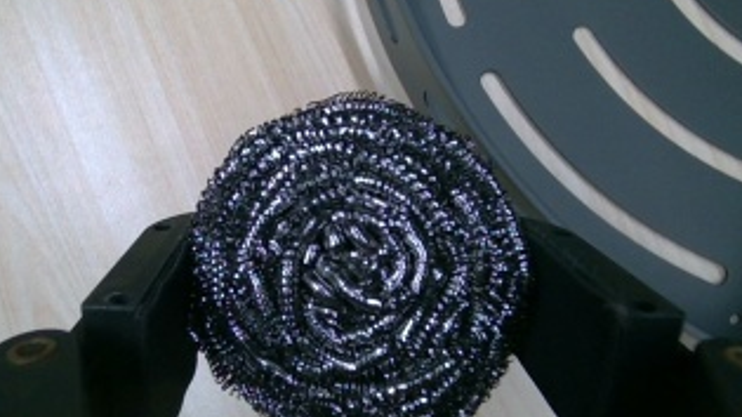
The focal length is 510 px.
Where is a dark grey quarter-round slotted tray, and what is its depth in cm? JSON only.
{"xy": [721, 215], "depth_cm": 19.4}
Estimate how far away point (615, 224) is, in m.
0.20
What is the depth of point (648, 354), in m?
0.07
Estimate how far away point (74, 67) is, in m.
0.20
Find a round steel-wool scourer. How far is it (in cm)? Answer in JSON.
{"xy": [361, 248], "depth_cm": 7.9}
